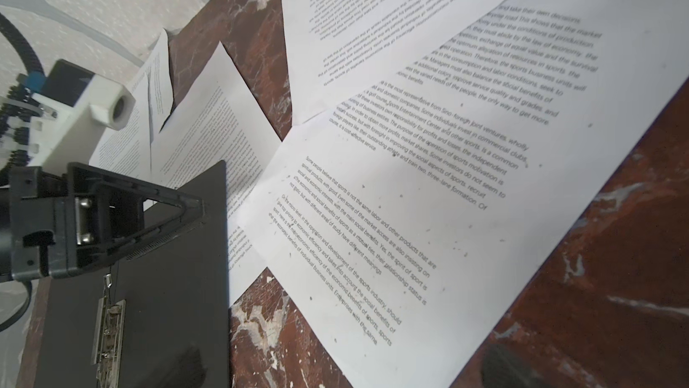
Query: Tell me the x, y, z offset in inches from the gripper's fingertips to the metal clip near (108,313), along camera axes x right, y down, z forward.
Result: [-11.8, 3.8, 10.9]
